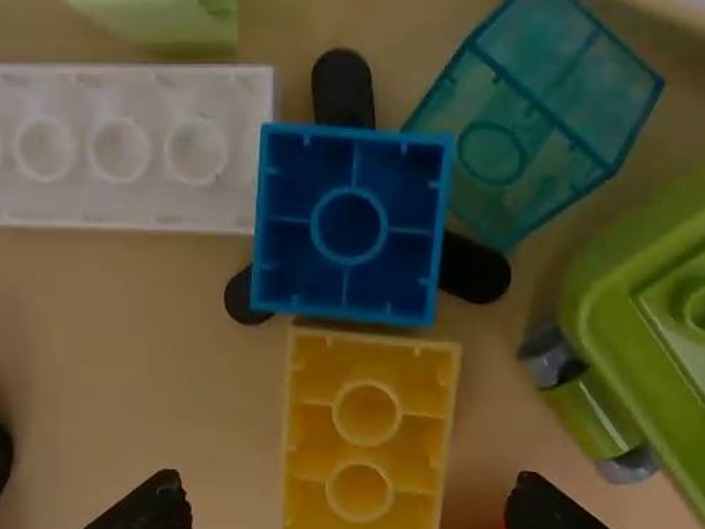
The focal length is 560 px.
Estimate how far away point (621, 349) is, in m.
0.082
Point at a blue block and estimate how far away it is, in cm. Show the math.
Position in the image: (351, 200)
Edge pixels: (343, 317), (358, 131)
Apparent span = √((358 - 343)² + (317 - 131)²) = 187 px
True span ≈ 3.1 cm
Distance = focal length · true span / apparent span = 560 · 3.1 / 187 = 9.3 cm
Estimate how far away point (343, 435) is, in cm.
10.9
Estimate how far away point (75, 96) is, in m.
0.112
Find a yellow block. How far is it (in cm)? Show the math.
Position in the image: (369, 398)
Edge pixels: (283, 440), (446, 460)
Apparent span = √((446 - 283)² + (460 - 440)²) = 164 px
True span ≈ 3.3 cm
Distance = focal length · true span / apparent span = 560 · 3.3 / 164 = 11.3 cm
